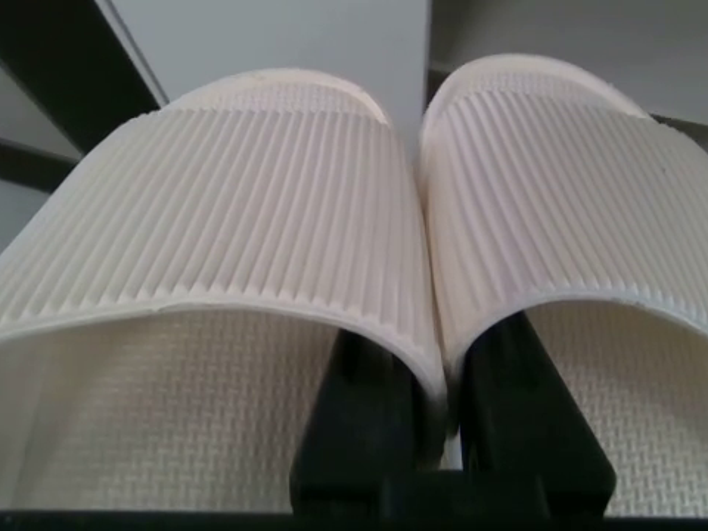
Measured from the camera, the surface at 227,404 is 141 mm away.
Between the surface at 702,93 and the surface at 241,384, the object deeper in the scene is the surface at 702,93.
In camera coordinates, the surface at 680,111 has a depth of 382 mm.
Judging by eye, the surface at 646,44 is 400 mm from the camera.
